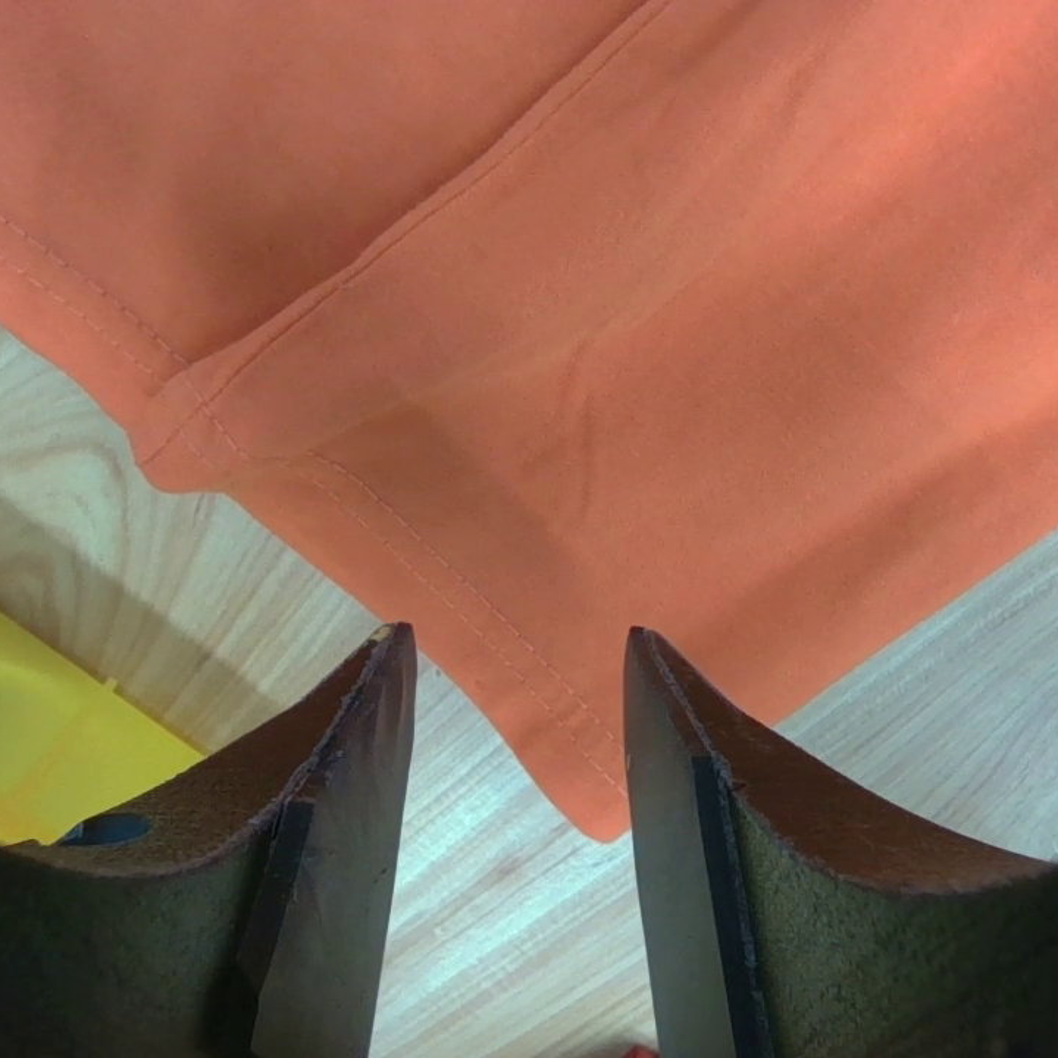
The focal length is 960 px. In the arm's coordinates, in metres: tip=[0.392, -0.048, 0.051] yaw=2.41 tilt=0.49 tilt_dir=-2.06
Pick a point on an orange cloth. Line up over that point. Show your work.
Orange cloth: at (664, 310)
Spot straight below the gripper: (548, 553)
Gap right in the image ≈ 0.020 m
Gap up in the image ≈ 0.049 m
Image right, in the arm's axes = (cos(yaw), sin(yaw)) = (cos(2.41), sin(2.41)) = (-0.744, 0.668)
Image up, in the arm's axes = (-sin(yaw), cos(yaw)) = (-0.668, -0.744)
Move = gap right × image right + gap up × image up = 0.020 × (-0.744, 0.668) + 0.049 × (-0.668, -0.744) = (-0.048, -0.023) m
New position = tip + move = (0.392, -0.048) + (-0.048, -0.023) = (0.344, -0.071) m
Distance to move = √((-0.048)² + (-0.023)²) = 0.053 m
Lined up before moving (within 0.02 m)? 0.053 ≥ 0.02, so no
